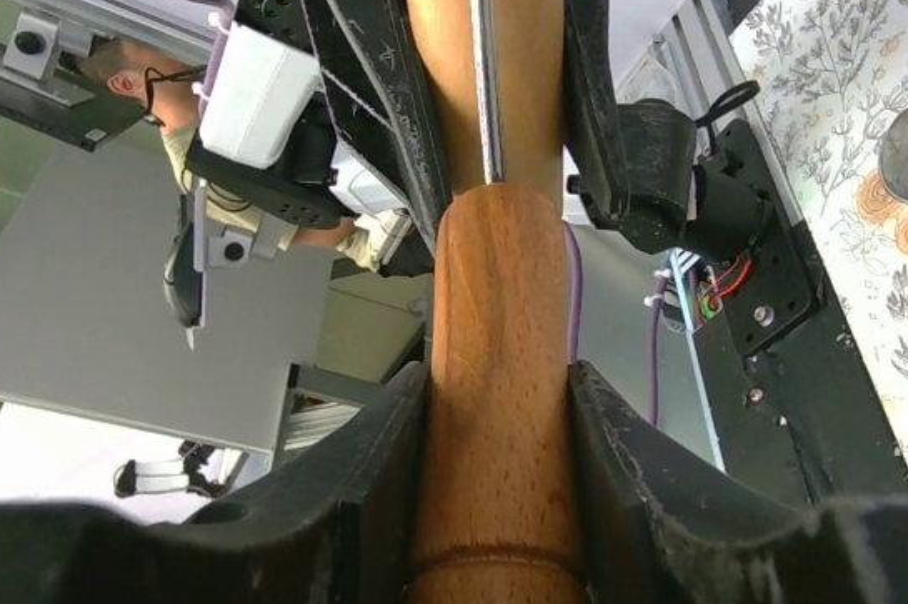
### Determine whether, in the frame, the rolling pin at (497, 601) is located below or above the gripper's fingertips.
below

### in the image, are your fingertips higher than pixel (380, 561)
yes

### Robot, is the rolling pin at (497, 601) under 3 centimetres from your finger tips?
no

